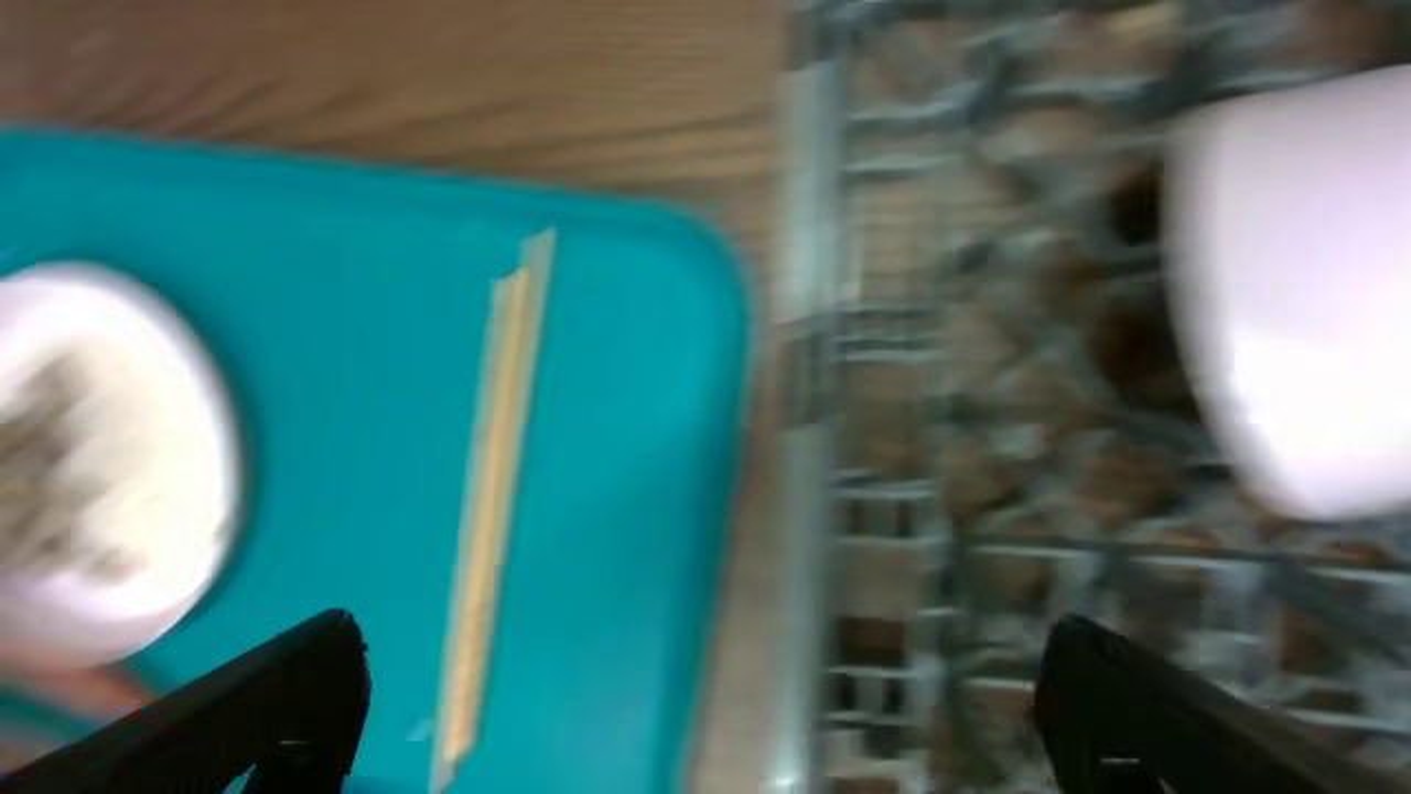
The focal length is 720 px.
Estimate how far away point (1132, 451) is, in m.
0.261
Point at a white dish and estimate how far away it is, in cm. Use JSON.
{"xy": [1301, 290], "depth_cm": 15.0}
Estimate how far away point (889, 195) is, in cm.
27.2
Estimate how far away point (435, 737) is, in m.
0.332
